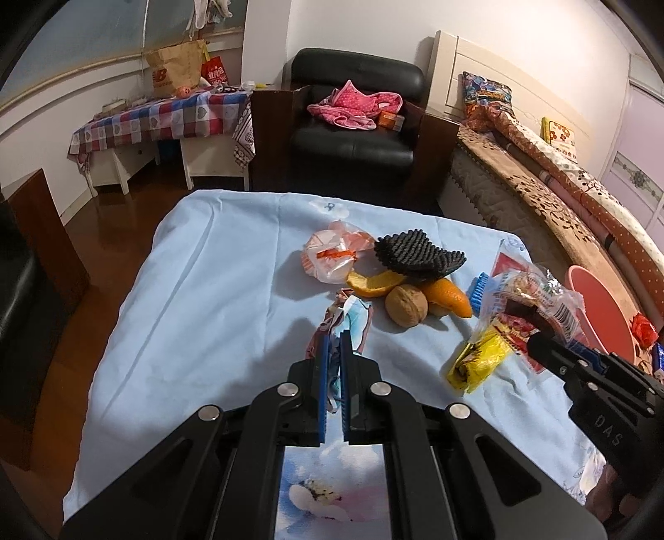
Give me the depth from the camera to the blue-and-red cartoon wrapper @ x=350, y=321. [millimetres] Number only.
146
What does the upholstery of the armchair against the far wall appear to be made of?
Black leather or imitation leather
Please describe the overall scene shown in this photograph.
A black gripper reaches over a table covered with a light blue cloth, on which wrappers, orange peel, walnut and a dark bristled object are gathered. Behind it are a black armchair with pink fabric on the seat, a bed with patterned bedding, and a table with a checkered cover. The room has white walls and a dark wooden floor.
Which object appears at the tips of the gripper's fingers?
A crumpled wrapper with blue and red printing appears at the fingertips.
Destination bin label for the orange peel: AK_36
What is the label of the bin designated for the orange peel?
AK_36
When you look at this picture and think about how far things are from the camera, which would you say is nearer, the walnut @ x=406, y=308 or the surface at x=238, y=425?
surface at x=238, y=425
